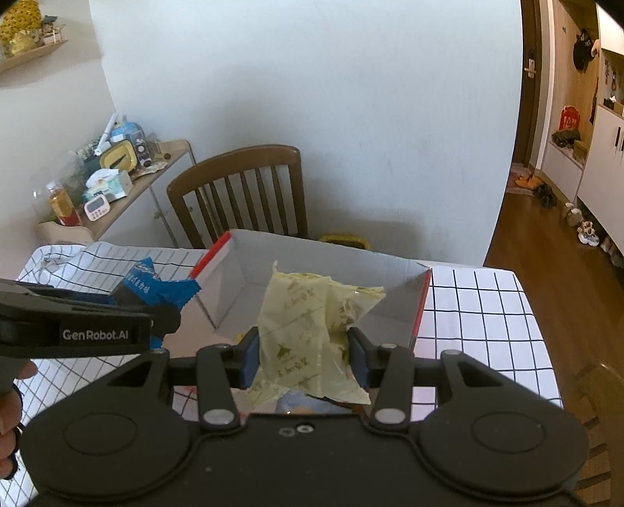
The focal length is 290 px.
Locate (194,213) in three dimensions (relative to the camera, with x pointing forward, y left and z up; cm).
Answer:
(95.6, 39.4, 18.5)

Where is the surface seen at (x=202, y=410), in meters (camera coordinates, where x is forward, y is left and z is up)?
(0.058, 0.024, -0.033)

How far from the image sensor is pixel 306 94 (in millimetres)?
858

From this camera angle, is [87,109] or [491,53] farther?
[87,109]

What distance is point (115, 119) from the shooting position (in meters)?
0.900

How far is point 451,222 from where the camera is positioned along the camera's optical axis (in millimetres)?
1103

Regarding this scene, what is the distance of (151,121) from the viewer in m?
0.984

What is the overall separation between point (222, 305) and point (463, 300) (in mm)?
357

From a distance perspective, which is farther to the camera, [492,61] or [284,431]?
[492,61]

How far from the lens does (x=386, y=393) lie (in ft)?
0.218

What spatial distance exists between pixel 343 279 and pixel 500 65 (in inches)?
36.77

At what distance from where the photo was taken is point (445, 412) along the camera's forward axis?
0.179ft

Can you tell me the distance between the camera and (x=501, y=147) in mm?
828

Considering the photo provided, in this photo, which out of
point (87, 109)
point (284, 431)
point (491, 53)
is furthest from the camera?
point (87, 109)

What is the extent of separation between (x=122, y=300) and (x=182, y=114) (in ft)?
3.475

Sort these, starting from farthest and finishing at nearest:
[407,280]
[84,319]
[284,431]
[407,280], [84,319], [284,431]

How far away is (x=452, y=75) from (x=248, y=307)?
921 mm

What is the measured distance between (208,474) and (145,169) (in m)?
1.106

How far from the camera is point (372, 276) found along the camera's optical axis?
1.133 ft

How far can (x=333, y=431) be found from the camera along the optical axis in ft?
0.175

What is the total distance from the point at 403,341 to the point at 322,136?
0.827m

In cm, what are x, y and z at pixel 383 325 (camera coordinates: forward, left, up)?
(37.6, -10.3, -8.0)

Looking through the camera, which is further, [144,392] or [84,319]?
[84,319]
